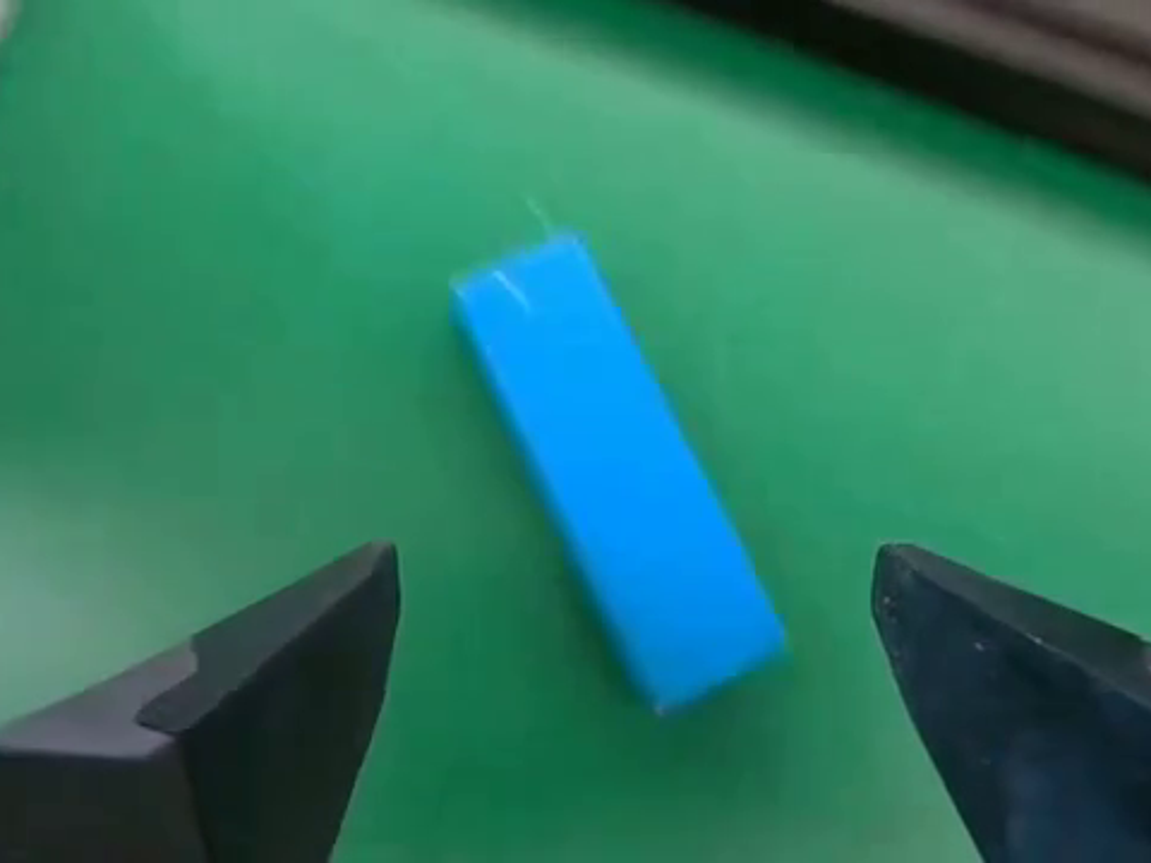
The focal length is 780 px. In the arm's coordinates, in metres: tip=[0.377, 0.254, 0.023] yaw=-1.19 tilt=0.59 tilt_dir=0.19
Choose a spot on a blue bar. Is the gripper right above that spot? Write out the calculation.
Blue bar: at (615, 499)
Going straight down, the gripper lands at: (637, 575)
Error right in the image ~ -0.003 m
Error up in the image ~ 0.011 m
Image right, in the arm's axes = (cos(yaw), sin(yaw)) = (cos(-1.19), sin(-1.19)) = (0.372, -0.928)
Image up, in the arm's axes = (-sin(yaw), cos(yaw)) = (0.928, 0.372)
Move = error right * image right + error up * image up = -0.003 * (0.372, -0.928) + 0.011 * (0.928, 0.372) = (0.009, 0.007) m
New position = tip + move = (0.377, 0.254) + (0.009, 0.007) = (0.386, 0.261) m
Length of the move = sqrt(0.009**2 + 0.007**2) = 0.011 m
Lined up (within 0.02 m)? 0.011 < 0.02, so yes
